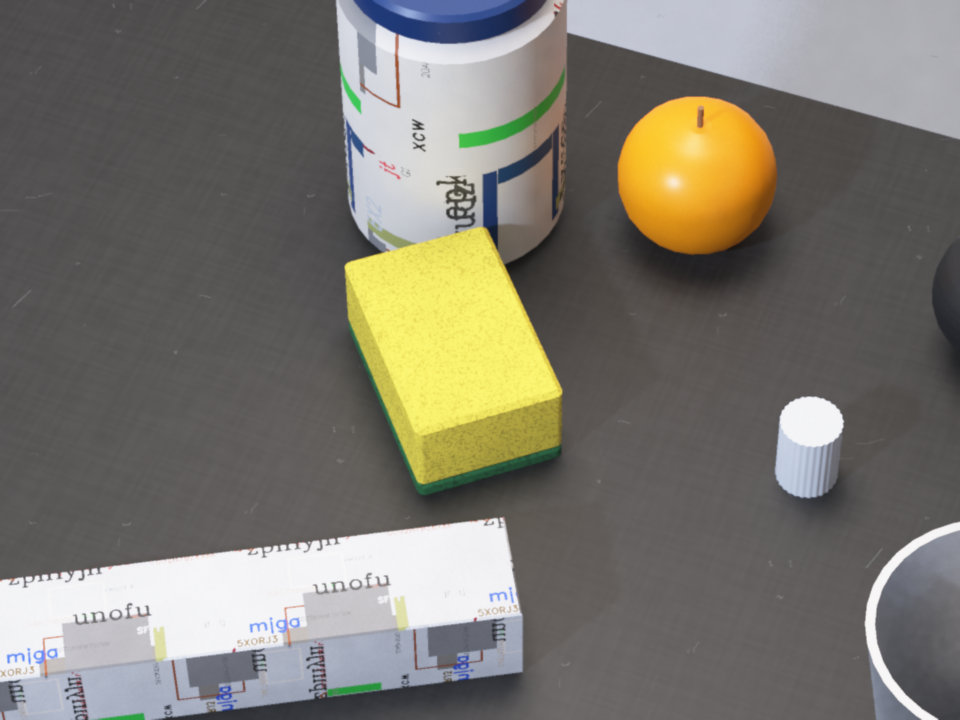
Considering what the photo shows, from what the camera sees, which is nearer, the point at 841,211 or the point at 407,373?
the point at 407,373

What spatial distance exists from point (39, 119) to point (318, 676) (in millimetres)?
310

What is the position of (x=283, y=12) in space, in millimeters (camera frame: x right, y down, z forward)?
(-83, -146, 1454)

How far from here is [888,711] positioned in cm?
113.8

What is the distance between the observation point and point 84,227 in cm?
138.0

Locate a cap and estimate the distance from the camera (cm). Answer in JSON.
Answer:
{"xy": [809, 447], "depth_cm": 126.8}

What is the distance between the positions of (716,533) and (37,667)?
0.258 meters

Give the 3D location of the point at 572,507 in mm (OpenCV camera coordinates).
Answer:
(35, 55, 1290)

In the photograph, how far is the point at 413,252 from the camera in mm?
1317

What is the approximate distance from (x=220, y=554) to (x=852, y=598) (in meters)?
0.232

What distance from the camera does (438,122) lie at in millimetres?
1288

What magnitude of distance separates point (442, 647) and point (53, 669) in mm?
137

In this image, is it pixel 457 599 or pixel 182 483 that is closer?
pixel 457 599

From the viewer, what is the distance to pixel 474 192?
1.319 m

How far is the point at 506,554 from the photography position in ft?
4.040

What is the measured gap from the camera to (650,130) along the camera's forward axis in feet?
4.391

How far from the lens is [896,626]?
1173mm
